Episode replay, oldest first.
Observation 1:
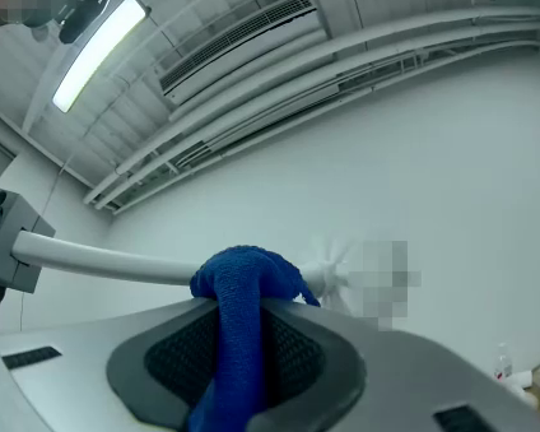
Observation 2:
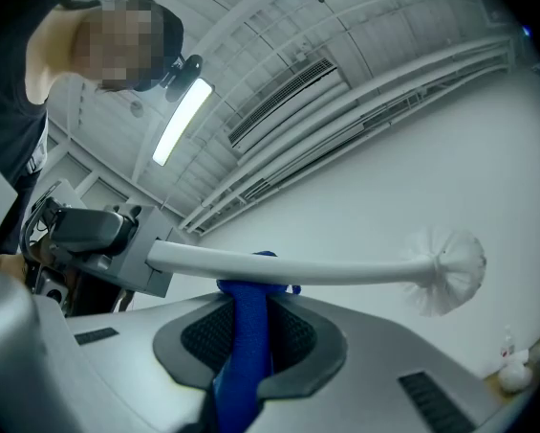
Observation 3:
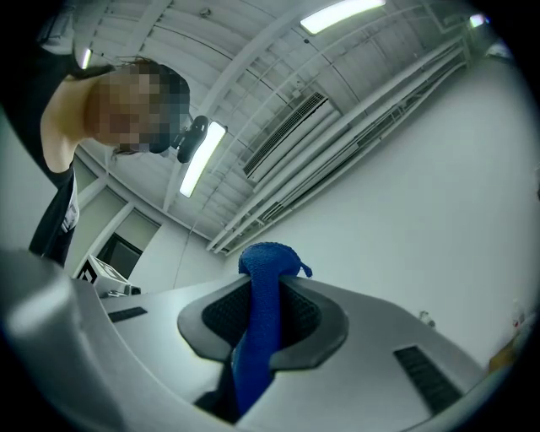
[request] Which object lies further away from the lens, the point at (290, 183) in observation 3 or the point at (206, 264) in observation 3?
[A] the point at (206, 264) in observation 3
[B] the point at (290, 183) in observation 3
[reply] [A]
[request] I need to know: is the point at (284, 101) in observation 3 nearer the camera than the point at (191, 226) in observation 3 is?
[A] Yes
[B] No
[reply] [A]
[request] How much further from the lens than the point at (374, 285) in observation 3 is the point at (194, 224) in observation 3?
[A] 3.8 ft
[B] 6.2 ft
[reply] [B]
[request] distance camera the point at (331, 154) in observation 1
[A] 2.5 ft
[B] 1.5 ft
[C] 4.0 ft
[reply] [C]
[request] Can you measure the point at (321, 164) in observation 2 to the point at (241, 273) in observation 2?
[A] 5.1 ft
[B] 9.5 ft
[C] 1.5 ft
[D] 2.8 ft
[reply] [A]
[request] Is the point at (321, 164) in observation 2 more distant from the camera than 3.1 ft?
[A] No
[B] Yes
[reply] [B]
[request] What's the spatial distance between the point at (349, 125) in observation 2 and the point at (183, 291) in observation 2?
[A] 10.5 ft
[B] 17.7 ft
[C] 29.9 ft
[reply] [A]
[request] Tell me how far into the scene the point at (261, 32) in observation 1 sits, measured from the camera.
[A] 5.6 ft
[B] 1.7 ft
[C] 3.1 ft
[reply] [C]
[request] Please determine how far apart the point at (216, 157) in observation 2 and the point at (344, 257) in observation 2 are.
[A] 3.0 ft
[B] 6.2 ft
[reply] [B]
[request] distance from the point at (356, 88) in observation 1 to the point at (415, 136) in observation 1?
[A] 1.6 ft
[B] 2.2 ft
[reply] [B]
